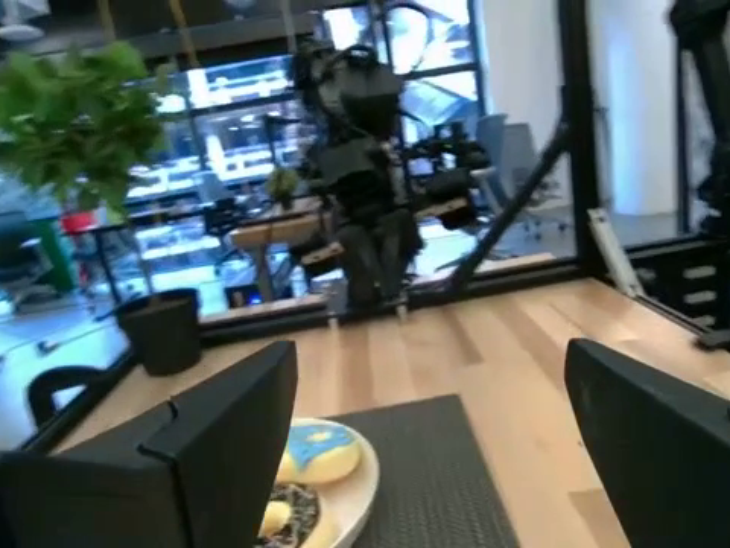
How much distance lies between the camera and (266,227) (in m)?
2.212

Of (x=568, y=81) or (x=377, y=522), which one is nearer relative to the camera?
(x=377, y=522)

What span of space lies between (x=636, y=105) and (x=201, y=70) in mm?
3299

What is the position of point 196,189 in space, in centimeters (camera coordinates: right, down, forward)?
(-131.1, -66.0, 392.4)

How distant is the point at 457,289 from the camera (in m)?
0.785

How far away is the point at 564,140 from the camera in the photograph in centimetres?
73.7

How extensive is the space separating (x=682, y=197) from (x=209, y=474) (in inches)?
141.77

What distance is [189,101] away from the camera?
384.3 centimetres

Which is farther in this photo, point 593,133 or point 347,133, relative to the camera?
point 593,133

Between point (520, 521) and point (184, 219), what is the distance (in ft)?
12.685

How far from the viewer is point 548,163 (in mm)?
741

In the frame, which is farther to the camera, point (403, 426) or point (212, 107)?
point (212, 107)

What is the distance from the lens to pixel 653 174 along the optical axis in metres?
3.580

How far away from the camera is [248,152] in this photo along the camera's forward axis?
3.929 m

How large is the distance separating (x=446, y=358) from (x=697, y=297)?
0.494 m

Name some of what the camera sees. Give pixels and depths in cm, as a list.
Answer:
- blue donut (314, 454): 37.1 cm

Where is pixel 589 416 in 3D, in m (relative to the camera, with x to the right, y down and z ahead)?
(0.044, 0.028, 0.093)

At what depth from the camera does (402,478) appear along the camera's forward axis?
392 mm
